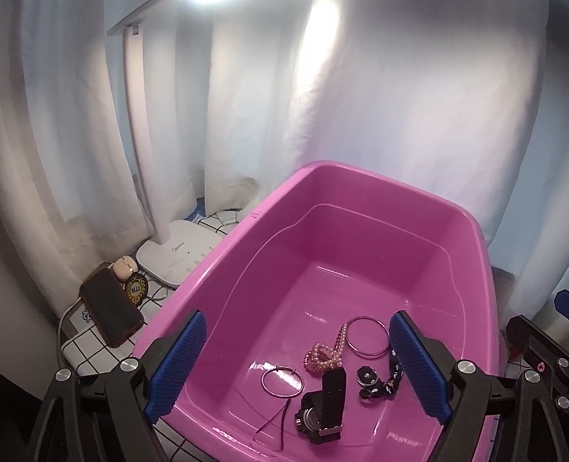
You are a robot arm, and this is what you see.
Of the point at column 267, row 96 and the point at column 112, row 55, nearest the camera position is the point at column 112, row 55.
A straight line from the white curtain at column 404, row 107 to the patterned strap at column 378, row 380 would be 0.379 meters long.
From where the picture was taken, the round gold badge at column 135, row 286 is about 0.384 meters away.
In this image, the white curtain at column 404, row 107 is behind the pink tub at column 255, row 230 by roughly 0.062 meters.
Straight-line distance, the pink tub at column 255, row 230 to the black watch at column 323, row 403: 0.176 meters.
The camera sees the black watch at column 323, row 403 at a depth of 0.195 meters.
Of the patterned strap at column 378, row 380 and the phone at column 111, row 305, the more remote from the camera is the phone.
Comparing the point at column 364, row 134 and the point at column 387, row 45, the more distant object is the point at column 364, row 134.
